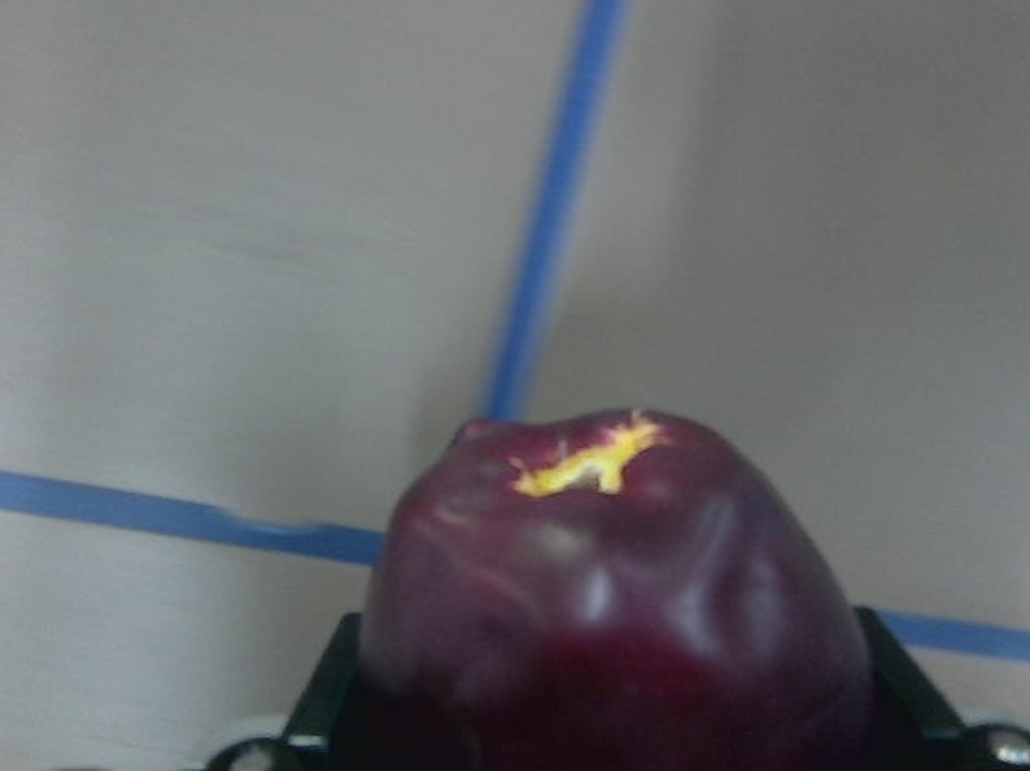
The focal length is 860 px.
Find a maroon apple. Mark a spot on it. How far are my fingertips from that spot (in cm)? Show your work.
Where the fingertips would meet: at (602, 638), depth: about 16.0 cm
Maroon apple: at (598, 594), depth: about 13.3 cm
Forward = object depth - fingertip depth = 13.3 - 16.0 = -2.7 cm
Right of the fingertips: about -0.3 cm
Down from the fingertips: about -1.7 cm
Distance = sqrt(forward^2 + right^2 + down^2) = sqrt((-2.7)^2 + (-0.3)^2 + (-1.7)^2) = 3.2 cm
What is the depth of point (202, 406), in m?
0.21
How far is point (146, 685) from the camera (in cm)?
22.0
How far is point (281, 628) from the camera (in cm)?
22.2
